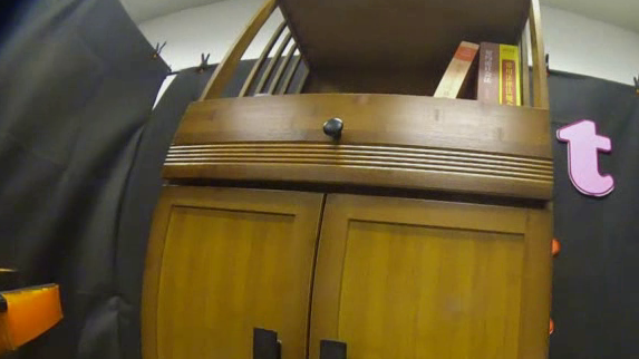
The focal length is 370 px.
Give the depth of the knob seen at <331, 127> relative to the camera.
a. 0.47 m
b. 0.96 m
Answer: a.
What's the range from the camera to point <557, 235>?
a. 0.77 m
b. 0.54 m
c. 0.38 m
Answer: a.
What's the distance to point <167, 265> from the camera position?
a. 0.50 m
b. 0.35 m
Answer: a.
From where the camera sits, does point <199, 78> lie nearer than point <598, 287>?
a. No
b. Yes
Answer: a.
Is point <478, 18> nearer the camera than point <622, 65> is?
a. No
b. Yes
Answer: b.
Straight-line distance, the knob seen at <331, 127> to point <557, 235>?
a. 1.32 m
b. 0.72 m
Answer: b.
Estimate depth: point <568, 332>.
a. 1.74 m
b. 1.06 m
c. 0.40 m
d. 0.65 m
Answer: d.
